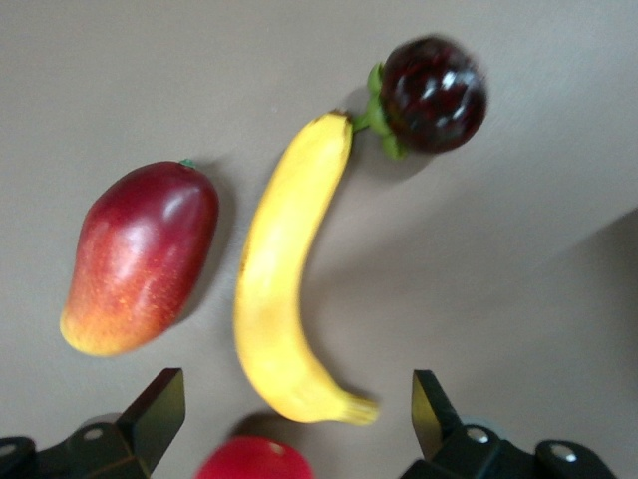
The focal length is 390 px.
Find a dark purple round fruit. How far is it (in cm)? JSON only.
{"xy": [434, 95], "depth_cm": 18.9}
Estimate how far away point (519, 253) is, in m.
0.246
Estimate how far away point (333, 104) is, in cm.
24.0
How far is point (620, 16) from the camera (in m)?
0.235
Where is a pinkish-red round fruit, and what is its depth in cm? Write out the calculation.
Location: (254, 460)
Edges: (208, 457), (303, 457)
Span in the image = 303 - 208 = 95 px
Real span: about 5.5 cm
Distance from the camera = focal length * real span / span in the image = 390 * 5.5 / 95 = 22.6 cm
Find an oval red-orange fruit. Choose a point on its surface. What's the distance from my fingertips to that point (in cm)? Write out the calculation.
Where the fingertips would meet: at (297, 390), depth: about 16.4 cm
Oval red-orange fruit: at (141, 259), depth: about 19.4 cm
Ahead = object depth - fingertip depth = 19.4 - 16.4 = 3.0 cm
Right of the fingertips: about -8.1 cm
Down from the fingertips: about -5.4 cm
Straight-line distance = sqrt(ahead^2 + right^2 + down^2) = sqrt(3.0^2 + (-8.1)^2 + (-5.4)^2) = 10.2 cm
